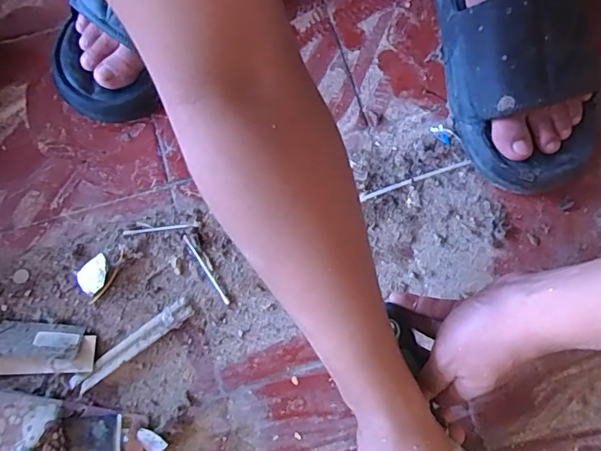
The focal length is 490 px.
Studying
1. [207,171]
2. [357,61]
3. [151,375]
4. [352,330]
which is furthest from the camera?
[357,61]

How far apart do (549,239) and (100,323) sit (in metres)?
0.415

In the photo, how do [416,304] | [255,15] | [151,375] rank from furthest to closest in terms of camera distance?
[151,375] > [416,304] > [255,15]

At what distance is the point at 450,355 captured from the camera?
0.318 meters

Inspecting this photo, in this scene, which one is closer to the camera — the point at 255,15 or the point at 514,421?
the point at 255,15

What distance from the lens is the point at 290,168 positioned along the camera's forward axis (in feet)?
0.892

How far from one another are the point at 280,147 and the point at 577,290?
179 mm

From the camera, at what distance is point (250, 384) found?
0.428 meters

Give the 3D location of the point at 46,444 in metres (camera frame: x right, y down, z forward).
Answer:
(-0.199, 0.171, 0.384)

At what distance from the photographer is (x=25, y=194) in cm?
46.8

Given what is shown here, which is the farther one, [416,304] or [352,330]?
[416,304]

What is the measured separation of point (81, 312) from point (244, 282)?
148 mm

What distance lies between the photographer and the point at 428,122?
482 millimetres

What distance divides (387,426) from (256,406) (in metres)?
0.146

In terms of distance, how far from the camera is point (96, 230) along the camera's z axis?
0.459 meters

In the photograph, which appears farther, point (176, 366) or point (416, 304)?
point (176, 366)

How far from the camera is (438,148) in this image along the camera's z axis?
47.0 cm

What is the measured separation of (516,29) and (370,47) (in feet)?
0.474

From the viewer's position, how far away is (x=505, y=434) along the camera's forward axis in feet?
1.358

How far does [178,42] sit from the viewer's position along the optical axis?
0.225 metres

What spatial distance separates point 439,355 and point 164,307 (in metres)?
0.244

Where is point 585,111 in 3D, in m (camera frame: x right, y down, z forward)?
(0.257, -0.103, 0.444)

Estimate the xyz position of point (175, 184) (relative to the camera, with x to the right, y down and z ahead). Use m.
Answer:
(-0.120, -0.040, 0.471)
